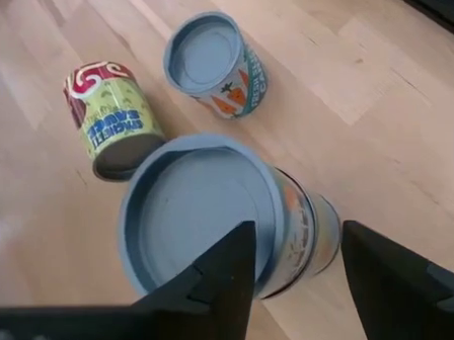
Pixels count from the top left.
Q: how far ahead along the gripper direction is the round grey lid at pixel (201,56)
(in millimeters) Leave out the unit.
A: 165
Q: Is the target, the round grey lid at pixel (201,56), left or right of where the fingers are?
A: left
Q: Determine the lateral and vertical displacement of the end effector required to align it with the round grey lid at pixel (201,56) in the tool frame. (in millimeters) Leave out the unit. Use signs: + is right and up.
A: [-65, 58]
